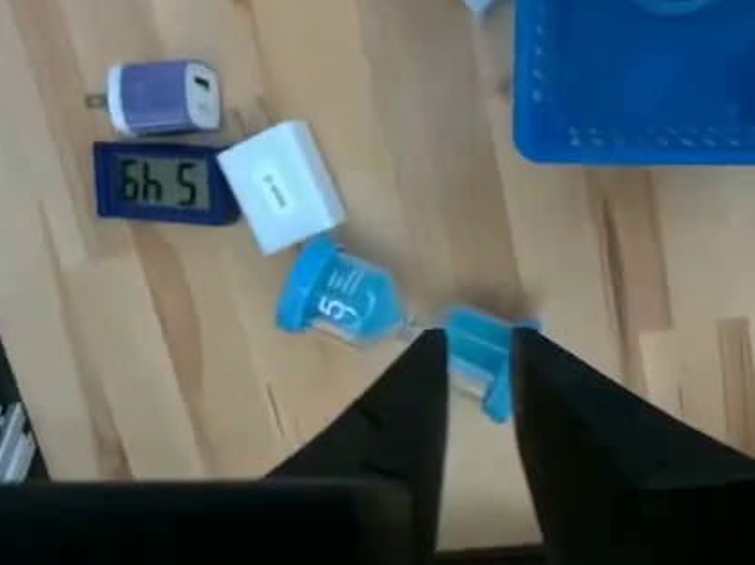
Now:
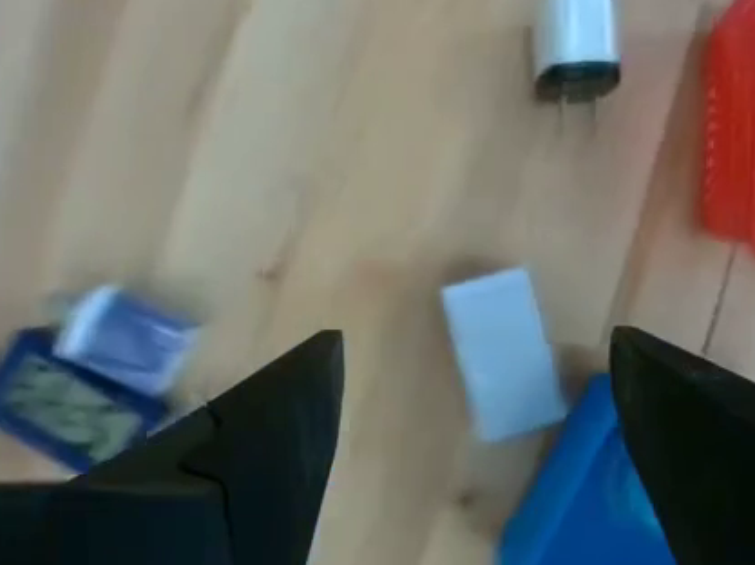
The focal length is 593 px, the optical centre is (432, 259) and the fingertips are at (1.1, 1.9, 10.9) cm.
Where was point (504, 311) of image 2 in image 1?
out of view
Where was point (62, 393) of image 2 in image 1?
[149, 173]
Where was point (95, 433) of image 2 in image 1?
[187, 190]
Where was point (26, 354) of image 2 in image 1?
[110, 156]
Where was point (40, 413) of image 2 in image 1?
[148, 195]
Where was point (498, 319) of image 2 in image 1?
out of view
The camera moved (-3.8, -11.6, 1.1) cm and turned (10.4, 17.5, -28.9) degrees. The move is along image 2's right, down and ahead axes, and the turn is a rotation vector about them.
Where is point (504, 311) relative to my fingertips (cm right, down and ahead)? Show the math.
In image 1: out of view, so can't triangulate
Estimated depth ~ 22.8 cm
Right of the camera = (x - centre x) * depth / focal length = (504 - 432) * 22.8 / 593 = 2.8 cm
Down from the camera = (y - centre y) * depth / focal length = (311 - 259) * 22.8 / 593 = 2.0 cm
Offset = (right, down, depth) - fingertips = (2.8, 2.0, 22.8) - (1.1, 1.9, 10.9) = (1.7, 0.1, 11.9) cm
Is that point where the fingertips would close? no
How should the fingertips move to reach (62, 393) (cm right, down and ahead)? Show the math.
In image 1: (149, 173)
Lens distortion: small
With the camera's turn undone = (149, 173) rotated by (-10.4, -17.5, 28.9) degrees = (-26, 74)
Disparity in y = 74 - 393 = -319 px
Pixels from centre = 74 - 259 = -185 px
Depth = (focal length * move down - pixels from centre * move ahead) / disparity = (593 * (-11.6) - (-185) * 1.1) / (-319) = (-6878.8 - (-203.5)) / (-319) = -6675.3 / (-319) = 20.9 cm
Right of the camera ~ -13.2 cm
Down from the camera ~ 4.8 cm
Offset = (right, down, depth) - fingertips = (-13.2, 4.8, 20.9) - (1.1, 1.9, 10.9) = (-14.3, 2.9, 10.0) cm
Is that point where the fingertips would close? no
